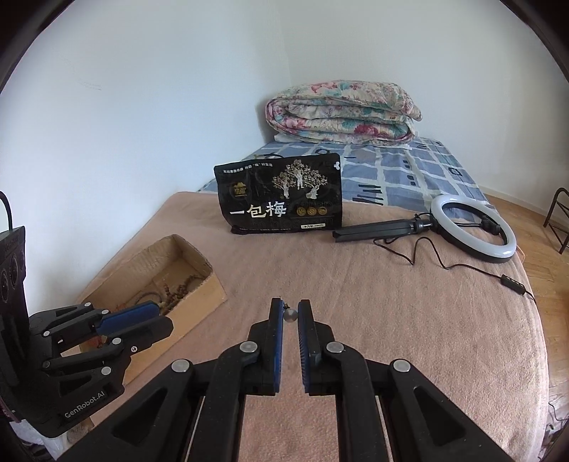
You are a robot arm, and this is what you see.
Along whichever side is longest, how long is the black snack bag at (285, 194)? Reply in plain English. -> 233 mm or so.
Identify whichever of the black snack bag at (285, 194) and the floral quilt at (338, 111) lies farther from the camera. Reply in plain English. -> the floral quilt
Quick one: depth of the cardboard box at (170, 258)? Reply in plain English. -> Roughly 388 mm from the viewpoint.
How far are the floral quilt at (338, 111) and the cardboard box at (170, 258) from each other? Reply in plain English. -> I'd say 929 mm.
